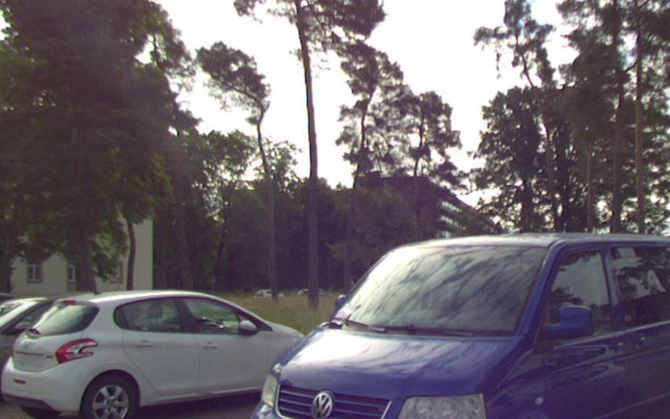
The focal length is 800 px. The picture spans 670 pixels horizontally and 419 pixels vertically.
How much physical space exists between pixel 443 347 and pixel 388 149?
62853 millimetres

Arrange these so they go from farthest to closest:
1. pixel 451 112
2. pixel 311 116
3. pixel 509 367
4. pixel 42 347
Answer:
pixel 451 112 → pixel 311 116 → pixel 42 347 → pixel 509 367

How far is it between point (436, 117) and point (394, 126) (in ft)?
11.8

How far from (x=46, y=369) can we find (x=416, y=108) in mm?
59331

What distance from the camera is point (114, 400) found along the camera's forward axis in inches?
342

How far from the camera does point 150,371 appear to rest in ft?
29.2

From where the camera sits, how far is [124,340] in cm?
880

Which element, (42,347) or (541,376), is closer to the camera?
(541,376)

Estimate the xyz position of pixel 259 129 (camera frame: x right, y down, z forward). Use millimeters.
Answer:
(-5286, -5462, 57183)

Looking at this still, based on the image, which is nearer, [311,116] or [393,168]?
[311,116]

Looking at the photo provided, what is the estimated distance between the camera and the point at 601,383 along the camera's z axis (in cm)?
498

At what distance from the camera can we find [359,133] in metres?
67.8

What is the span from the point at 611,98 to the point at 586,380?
39.3 m

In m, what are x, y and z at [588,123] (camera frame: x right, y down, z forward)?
(14.57, -4.80, 45.70)

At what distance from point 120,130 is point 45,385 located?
67.2 feet

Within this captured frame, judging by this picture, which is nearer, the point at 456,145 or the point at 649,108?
the point at 649,108

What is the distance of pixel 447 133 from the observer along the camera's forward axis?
66.9 m

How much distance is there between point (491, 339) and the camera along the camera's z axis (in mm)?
4588

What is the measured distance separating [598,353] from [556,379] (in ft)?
1.74

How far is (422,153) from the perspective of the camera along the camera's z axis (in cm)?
6621

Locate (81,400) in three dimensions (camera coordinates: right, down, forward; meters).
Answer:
(-2.61, 1.93, 8.35)

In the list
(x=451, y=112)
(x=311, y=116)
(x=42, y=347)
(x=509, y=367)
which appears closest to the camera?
(x=509, y=367)

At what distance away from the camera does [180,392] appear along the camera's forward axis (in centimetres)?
915
